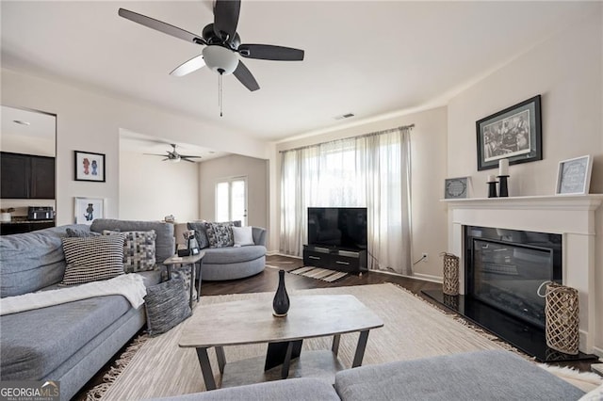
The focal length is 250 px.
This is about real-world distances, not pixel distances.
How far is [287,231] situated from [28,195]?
14.6 ft

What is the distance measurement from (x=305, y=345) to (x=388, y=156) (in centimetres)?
328

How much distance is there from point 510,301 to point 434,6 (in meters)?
2.87

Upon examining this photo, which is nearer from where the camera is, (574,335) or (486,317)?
(574,335)

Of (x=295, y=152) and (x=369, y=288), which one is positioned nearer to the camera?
(x=369, y=288)

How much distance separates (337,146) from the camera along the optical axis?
16.0 ft

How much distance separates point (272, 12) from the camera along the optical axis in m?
1.95

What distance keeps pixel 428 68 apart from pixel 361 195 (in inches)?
90.8

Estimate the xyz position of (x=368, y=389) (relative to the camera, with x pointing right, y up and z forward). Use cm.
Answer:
(23, -64, 84)

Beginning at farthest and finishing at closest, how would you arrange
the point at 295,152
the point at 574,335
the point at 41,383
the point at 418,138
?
the point at 295,152 > the point at 418,138 > the point at 574,335 > the point at 41,383

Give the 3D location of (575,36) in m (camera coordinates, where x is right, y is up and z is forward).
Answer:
(2.31, 1.39, 2.08)

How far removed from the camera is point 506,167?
101 inches

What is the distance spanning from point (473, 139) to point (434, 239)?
1.54 metres

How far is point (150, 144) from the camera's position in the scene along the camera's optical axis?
562cm

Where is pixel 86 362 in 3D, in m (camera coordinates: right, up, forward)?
(-1.30, -0.98, 1.49)

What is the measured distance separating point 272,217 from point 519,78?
4.75m

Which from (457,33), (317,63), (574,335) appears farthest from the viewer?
(317,63)

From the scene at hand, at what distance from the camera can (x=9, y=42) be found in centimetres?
229

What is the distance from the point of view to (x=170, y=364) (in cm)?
178

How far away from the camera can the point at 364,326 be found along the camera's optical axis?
57.8 inches

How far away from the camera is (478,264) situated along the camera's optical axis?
9.89 ft

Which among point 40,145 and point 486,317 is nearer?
point 486,317

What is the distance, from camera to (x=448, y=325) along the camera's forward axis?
2359mm
